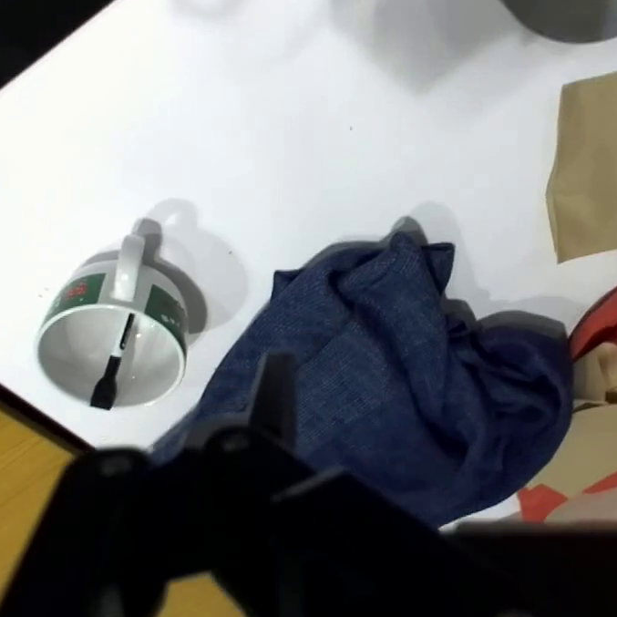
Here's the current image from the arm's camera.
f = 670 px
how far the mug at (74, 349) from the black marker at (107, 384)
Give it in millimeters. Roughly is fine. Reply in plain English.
My estimate is 43 mm.

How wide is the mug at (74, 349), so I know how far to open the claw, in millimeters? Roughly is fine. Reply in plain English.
Around 127 mm, I'd say.

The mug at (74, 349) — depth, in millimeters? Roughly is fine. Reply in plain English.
Somewhere near 604 mm.

